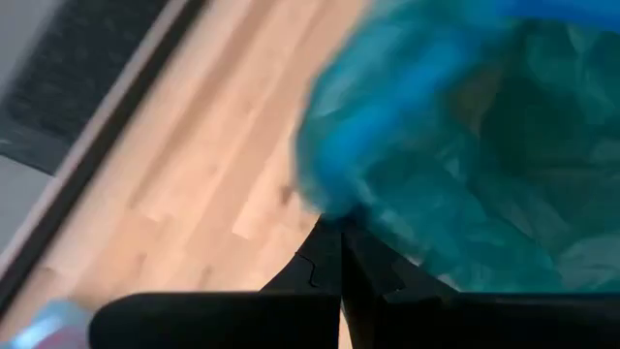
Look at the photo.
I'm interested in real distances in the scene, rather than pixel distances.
- Euclidean the spot at pixel (278, 213)–the spot at pixel (427, 283): 33 centimetres
- point-to-point distance the spot at pixel (170, 256)–the spot at pixel (166, 174): 10 centimetres
- the spot at pixel (240, 297) observed depth: 4 centimetres
